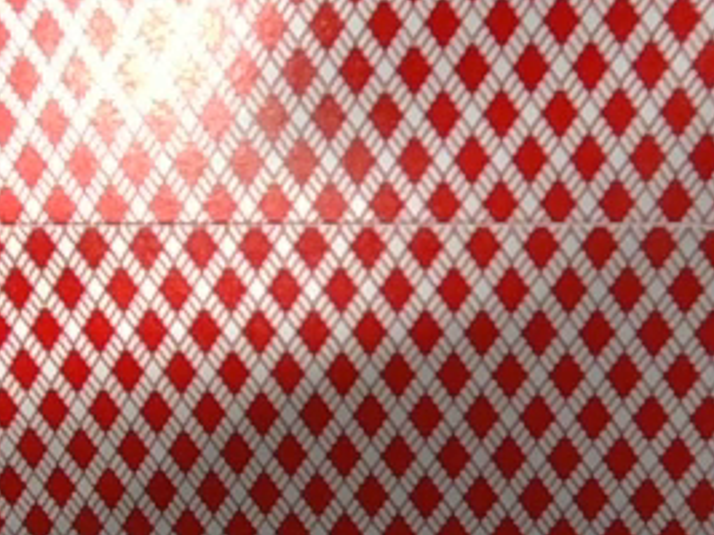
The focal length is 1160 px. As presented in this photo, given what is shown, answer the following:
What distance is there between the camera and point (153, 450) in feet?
0.277

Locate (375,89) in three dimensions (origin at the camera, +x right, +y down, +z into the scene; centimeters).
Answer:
(0.1, -1.2, 8.1)

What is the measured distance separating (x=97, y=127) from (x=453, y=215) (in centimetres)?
2.6

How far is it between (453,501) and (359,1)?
3.6 centimetres

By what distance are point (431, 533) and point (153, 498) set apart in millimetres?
21

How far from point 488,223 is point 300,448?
0.069ft

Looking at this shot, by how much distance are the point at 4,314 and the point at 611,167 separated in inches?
1.75

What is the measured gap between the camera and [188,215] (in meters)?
0.082

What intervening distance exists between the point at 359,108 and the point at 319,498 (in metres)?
0.028

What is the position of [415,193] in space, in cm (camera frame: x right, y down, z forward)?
(0.4, -0.5, 8.1)

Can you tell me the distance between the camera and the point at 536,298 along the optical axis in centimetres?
8.1

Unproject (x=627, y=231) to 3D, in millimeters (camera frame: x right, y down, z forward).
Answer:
(19, -2, 81)

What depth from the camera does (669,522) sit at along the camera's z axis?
8.4 centimetres

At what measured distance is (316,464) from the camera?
84mm

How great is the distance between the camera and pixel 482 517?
0.084 meters

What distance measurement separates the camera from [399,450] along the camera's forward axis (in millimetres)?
83

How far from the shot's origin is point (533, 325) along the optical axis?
0.268 ft

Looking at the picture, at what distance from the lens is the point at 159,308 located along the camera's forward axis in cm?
8.2
